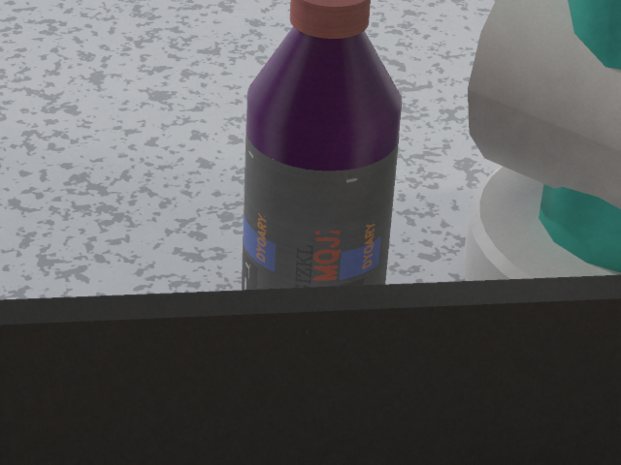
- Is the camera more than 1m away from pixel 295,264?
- No
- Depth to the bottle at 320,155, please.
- 0.589m
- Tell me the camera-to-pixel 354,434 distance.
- 0.411m
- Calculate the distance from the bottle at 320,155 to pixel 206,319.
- 0.214m
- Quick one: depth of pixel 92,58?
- 0.849m
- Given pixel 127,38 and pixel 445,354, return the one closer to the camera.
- Pixel 445,354
